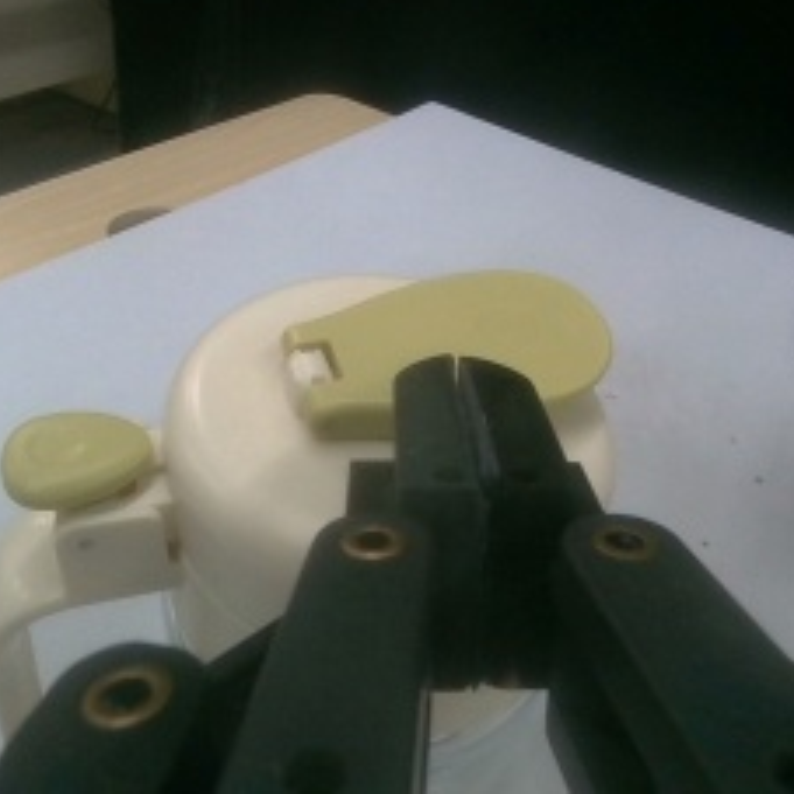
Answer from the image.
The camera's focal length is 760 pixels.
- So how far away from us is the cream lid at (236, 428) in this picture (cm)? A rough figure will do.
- 12 cm.
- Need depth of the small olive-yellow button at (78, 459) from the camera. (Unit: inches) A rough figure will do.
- 4 in.
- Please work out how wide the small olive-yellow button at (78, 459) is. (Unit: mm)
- 15 mm.
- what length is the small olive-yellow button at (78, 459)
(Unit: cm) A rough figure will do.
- 2 cm.
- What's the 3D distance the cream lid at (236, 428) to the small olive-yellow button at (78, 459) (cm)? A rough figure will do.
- 2 cm.
